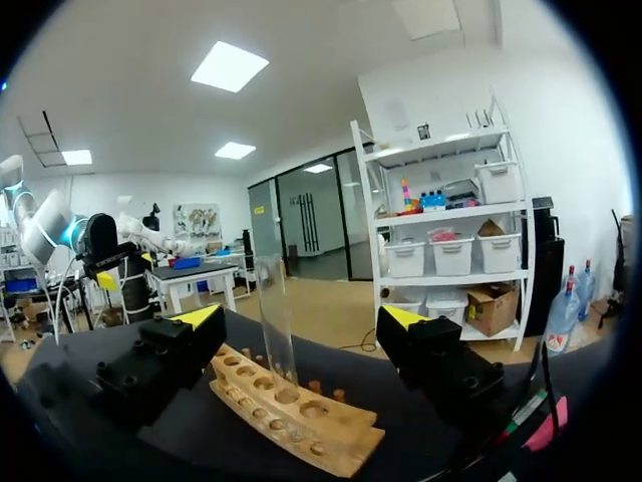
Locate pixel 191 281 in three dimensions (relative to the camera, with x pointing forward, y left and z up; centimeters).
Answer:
(144.2, 90.6, -37.3)

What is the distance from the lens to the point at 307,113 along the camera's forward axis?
2784 mm

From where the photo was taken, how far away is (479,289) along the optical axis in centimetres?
104.3

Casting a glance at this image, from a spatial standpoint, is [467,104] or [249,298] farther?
[249,298]

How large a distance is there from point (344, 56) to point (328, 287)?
3228mm

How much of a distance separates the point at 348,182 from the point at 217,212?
3.509 m

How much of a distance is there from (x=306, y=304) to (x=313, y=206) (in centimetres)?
194.4

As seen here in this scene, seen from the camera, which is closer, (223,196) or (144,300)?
(144,300)

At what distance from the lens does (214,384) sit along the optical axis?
230 millimetres

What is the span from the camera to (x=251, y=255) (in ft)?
13.317

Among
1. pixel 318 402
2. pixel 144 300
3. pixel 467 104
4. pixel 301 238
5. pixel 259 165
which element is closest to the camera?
pixel 318 402

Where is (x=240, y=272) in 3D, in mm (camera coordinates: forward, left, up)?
(4001, 1335, -769)

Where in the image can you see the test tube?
(272, 317)

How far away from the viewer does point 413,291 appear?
4.929ft

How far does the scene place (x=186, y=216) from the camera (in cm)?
465.2

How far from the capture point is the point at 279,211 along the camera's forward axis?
463.8cm

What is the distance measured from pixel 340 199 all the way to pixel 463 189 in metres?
2.533

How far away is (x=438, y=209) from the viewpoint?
1149mm
